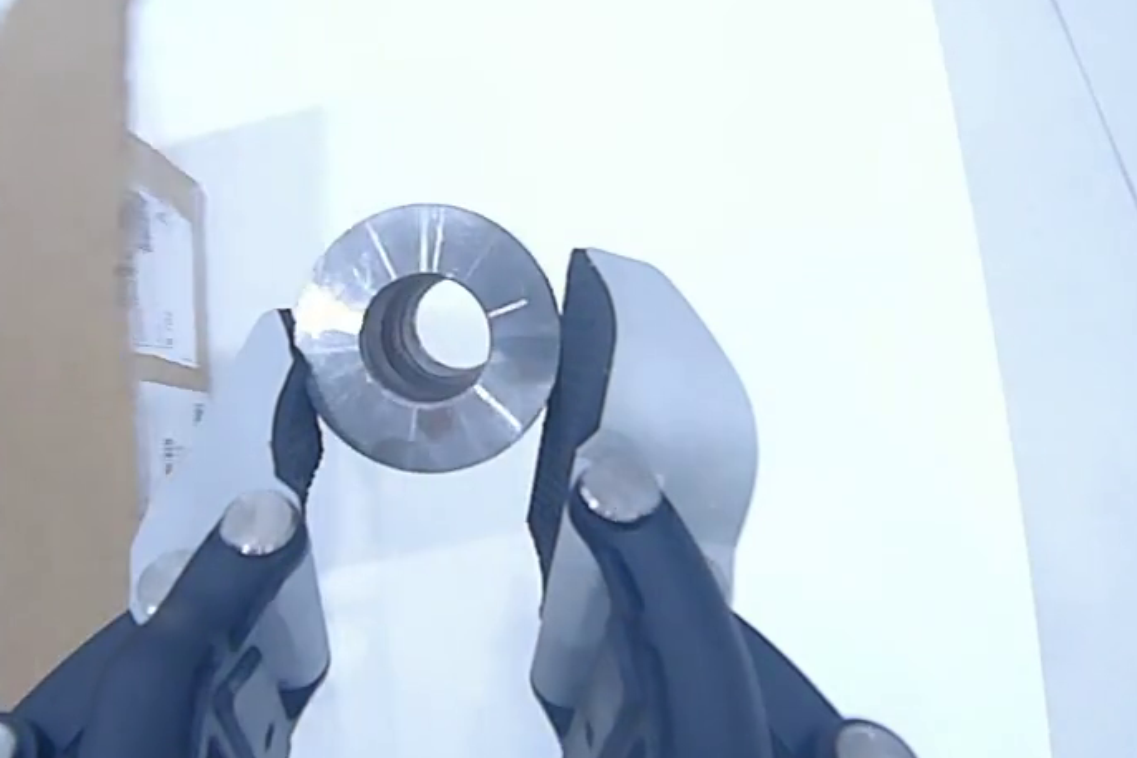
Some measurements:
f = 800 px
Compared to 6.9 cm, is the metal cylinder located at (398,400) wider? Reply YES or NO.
NO

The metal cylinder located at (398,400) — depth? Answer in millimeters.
109 mm

